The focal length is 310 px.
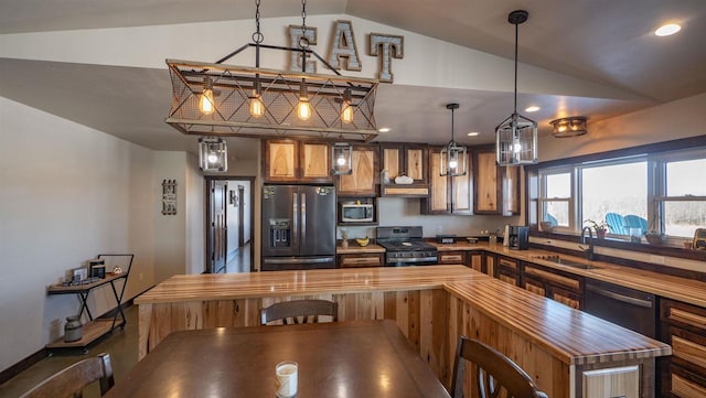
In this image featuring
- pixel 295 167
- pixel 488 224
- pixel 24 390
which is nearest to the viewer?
pixel 24 390

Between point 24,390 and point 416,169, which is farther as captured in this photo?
point 416,169

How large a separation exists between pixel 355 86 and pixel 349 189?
8.47 feet

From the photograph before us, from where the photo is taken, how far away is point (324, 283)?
7.38 ft

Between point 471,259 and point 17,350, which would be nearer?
point 17,350

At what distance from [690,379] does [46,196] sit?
212 inches

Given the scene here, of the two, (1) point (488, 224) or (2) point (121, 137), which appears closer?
(2) point (121, 137)

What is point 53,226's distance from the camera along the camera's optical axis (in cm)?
307

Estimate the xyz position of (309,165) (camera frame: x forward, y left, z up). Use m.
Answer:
(4.03, 0.56, 0.43)

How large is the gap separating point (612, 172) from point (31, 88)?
531 centimetres

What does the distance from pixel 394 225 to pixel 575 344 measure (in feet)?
11.7

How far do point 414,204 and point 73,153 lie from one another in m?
4.29

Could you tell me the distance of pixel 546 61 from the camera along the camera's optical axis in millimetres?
2316

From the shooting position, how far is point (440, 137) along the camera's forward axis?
4.11m

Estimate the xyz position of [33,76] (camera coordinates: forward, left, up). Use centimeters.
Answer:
(210, 215, 83)

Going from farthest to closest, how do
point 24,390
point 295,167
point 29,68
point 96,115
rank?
point 295,167 > point 96,115 > point 24,390 > point 29,68

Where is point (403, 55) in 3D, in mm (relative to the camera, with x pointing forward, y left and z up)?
(2234, -361, 1031)

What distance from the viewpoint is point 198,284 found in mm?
2201

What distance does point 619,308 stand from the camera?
2.48 metres

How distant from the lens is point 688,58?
2.04 metres

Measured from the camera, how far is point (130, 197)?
4418 millimetres

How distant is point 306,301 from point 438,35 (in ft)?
6.69

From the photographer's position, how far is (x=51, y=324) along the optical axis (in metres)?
3.04
